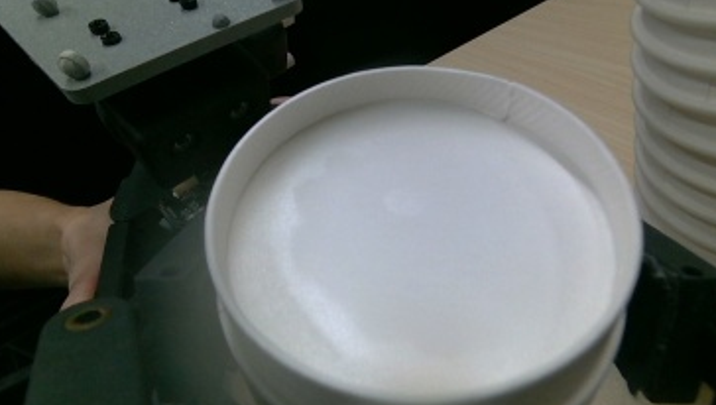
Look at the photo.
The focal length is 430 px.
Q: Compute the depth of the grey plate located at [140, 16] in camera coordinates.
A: 13.0 cm
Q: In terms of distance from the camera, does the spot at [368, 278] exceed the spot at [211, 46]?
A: Nope
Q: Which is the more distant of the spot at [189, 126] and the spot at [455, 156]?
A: The spot at [189, 126]
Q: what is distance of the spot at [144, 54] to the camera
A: 12.1 cm
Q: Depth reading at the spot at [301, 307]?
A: 6.6 cm
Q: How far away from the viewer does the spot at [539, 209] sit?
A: 7.3 cm
